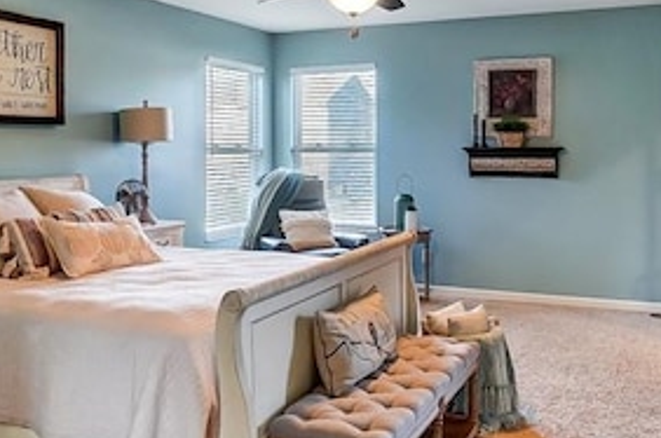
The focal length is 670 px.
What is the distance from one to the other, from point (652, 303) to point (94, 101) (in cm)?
452

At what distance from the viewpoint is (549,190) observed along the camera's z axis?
5.61m

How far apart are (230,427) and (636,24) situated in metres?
4.65

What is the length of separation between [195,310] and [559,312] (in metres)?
3.74

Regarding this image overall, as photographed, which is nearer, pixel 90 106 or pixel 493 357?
pixel 493 357

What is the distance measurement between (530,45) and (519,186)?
1.22 m

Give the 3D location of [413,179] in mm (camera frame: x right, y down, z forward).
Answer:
(790, -386, 6145)

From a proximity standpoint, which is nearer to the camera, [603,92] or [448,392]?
[448,392]

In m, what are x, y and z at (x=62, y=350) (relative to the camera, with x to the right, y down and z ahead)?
(-0.94, 0.45, 2.49)

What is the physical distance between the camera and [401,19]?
5.82m

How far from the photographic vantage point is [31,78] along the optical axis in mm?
4160

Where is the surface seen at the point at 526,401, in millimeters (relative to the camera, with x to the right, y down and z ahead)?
(1040, 946, 3553)

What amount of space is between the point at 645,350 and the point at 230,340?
3.32 m

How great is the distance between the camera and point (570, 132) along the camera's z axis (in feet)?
18.0

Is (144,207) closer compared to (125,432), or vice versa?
(125,432)

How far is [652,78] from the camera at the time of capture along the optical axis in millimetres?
5125

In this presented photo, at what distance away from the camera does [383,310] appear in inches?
108

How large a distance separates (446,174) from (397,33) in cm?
138

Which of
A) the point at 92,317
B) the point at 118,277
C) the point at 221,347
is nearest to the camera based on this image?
the point at 221,347

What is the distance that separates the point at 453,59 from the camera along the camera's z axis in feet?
19.1

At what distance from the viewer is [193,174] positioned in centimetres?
566

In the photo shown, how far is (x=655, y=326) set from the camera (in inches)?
192

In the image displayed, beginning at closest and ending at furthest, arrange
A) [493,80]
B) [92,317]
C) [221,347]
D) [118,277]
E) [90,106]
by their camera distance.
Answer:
[221,347], [92,317], [118,277], [90,106], [493,80]
